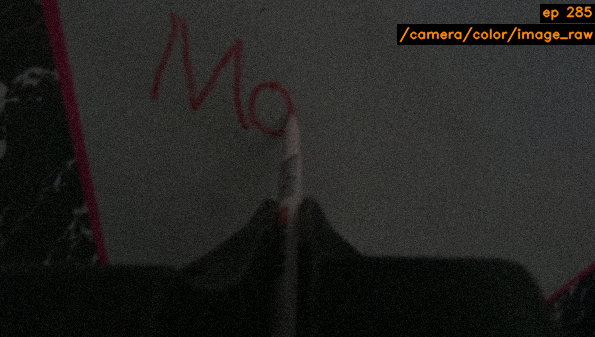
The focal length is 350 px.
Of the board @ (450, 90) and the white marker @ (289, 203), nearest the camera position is the white marker.
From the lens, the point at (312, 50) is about 165 millimeters away.
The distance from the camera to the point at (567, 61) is 175 millimeters.
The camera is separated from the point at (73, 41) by 157 millimeters.
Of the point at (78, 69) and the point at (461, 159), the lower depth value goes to the point at (78, 69).
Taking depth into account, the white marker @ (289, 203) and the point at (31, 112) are 312 millimeters apart.
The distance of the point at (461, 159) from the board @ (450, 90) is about 52 millimeters.
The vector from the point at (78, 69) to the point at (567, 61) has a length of 242 millimeters.
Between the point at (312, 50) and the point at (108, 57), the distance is 94 millimeters.
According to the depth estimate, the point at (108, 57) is 162 millimeters from the camera.
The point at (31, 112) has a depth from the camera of 326 millimeters.
